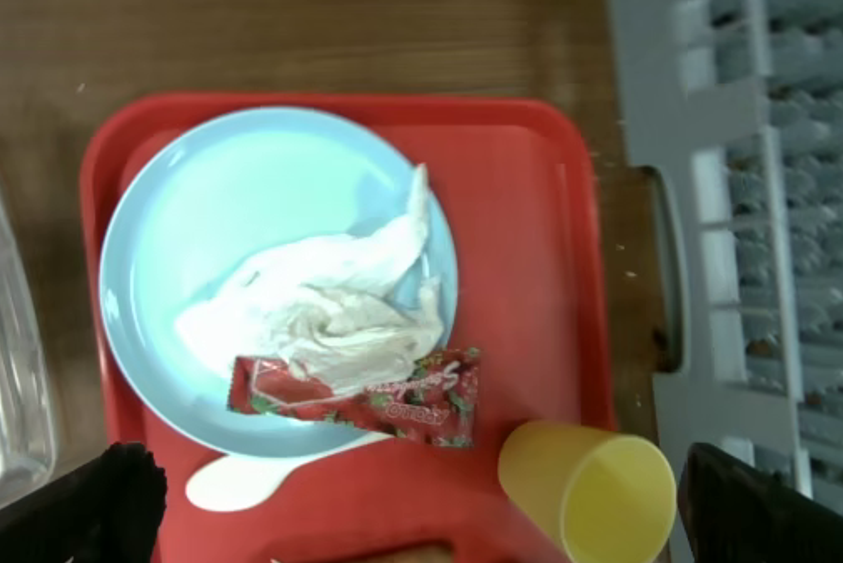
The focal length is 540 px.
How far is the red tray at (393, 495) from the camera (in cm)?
31.8
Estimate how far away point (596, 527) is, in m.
0.306
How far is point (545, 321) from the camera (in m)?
0.363
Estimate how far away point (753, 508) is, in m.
0.074
